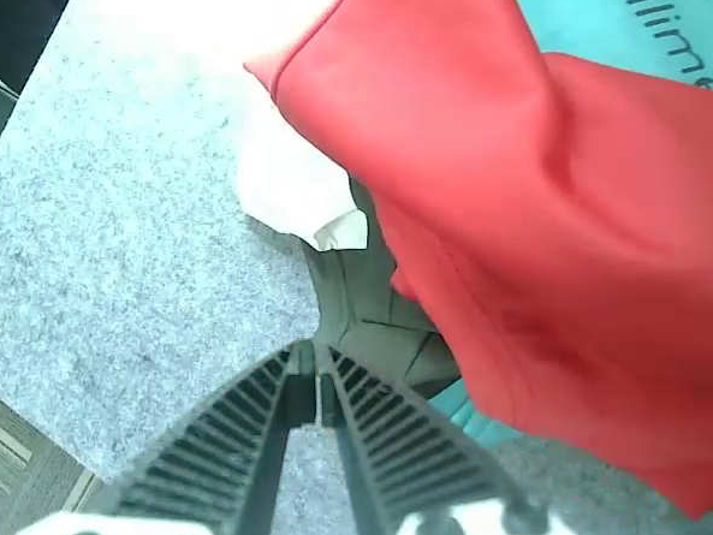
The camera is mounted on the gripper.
Operator: Is it the case that the point at (141, 501) lies farther from the camera than the dark garment at pixel (366, 302)? Format: JSON
Robot: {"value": false}
Operator: Is it the case that the point at (101, 29) lies farther from the camera than the point at (361, 336)? Format: JSON
Robot: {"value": true}
Operator: Is it the case that the point at (387, 507) lies farther from the camera than the point at (140, 28)? Format: JSON
Robot: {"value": false}
Operator: Is it the case that the point at (63, 429) lies farther from the camera than the point at (516, 530)? Format: JSON
Robot: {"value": true}
